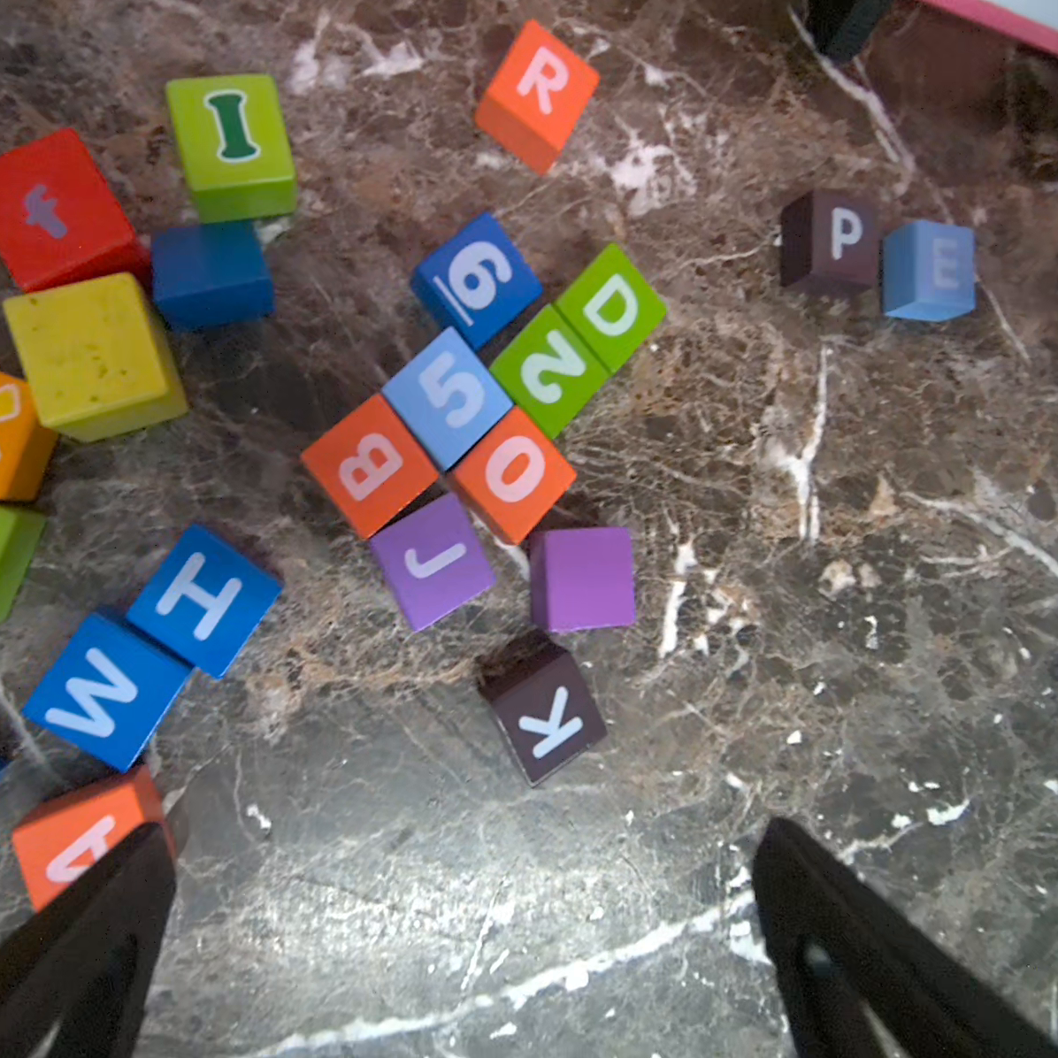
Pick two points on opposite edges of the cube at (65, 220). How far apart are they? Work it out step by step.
Physical size ≈ 2.9 cm
Edges: (2, 257), (113, 194)
Size in the image = √((113 − 2)² + (257 − 194)²) = 128 px
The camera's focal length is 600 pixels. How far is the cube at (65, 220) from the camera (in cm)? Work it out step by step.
Distance from the camera = focal length × physical size ÷ size in the image = 600 × 2.9 ÷ 128 = 13.6 cm
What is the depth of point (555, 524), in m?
0.203
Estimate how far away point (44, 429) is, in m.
0.157
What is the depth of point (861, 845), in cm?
22.9
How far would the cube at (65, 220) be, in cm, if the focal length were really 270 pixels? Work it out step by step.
Distance from the camera = focal length × physical size ÷ size in the image = 270 × 2.9 ÷ 128 = 6.1 cm
